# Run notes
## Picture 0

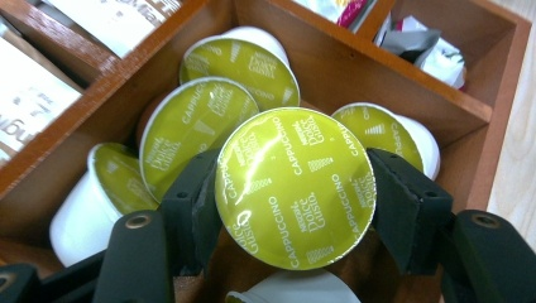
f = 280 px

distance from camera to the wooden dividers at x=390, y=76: 112 millimetres.
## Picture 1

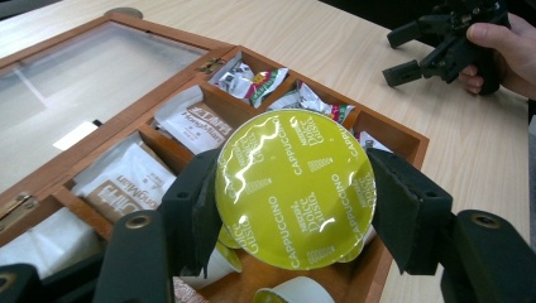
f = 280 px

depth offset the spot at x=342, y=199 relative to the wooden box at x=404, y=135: -141 millimetres.
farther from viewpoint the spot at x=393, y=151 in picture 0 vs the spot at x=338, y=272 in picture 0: The spot at x=338, y=272 in picture 0.
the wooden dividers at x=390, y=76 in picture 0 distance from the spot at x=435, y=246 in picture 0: 70 millimetres.
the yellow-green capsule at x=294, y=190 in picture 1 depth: 85 millimetres.
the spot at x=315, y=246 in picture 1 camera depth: 82 millimetres.
